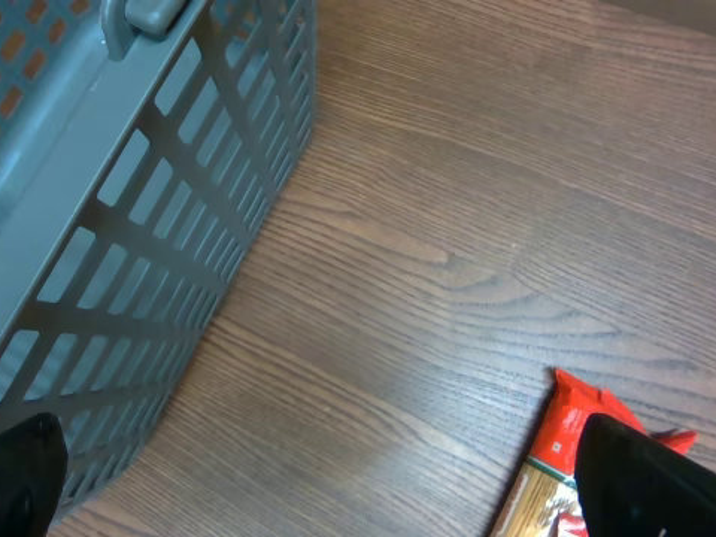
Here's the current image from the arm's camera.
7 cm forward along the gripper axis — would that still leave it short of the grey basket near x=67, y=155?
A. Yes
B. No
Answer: B.
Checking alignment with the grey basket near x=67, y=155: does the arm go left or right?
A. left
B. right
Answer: A.
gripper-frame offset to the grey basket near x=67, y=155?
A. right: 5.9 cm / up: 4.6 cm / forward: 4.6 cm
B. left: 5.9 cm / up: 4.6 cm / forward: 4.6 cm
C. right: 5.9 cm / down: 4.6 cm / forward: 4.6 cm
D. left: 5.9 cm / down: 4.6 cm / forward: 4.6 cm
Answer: B.
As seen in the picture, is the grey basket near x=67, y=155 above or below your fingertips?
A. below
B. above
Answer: B.
